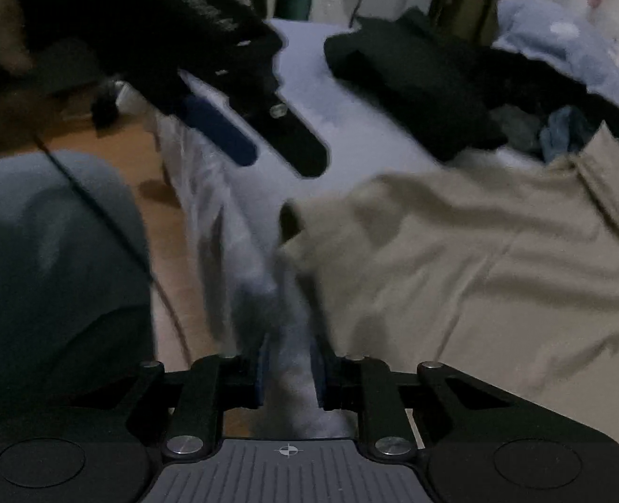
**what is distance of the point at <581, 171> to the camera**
36.1 cm

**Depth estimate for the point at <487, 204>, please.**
26.0 cm

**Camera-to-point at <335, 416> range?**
16.8 cm

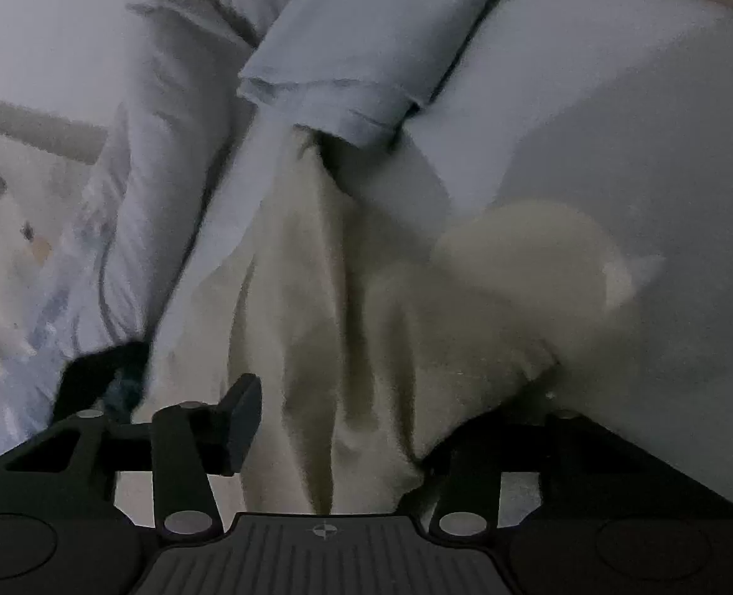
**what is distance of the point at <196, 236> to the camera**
72.7 cm

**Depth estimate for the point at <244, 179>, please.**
56.3 cm

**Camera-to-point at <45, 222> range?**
111.4 cm

